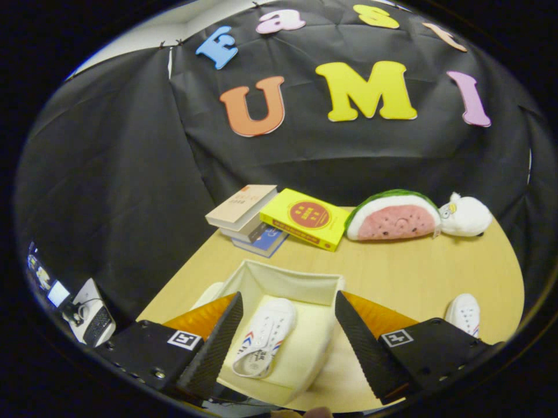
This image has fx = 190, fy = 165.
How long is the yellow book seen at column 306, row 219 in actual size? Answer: approximately 25.4 centimeters
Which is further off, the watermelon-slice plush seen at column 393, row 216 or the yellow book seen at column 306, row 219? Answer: the yellow book
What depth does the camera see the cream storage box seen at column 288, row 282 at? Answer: approximately 31.7 centimeters
